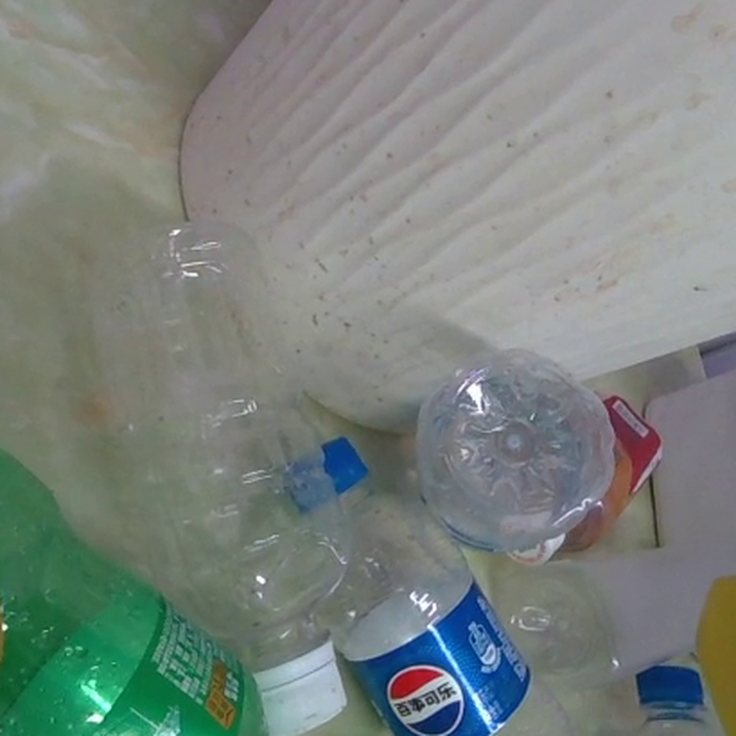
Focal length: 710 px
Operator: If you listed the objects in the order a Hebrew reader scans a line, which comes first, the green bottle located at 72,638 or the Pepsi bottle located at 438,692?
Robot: The Pepsi bottle.
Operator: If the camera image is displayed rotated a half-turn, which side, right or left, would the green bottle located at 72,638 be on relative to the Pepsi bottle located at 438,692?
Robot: Right.
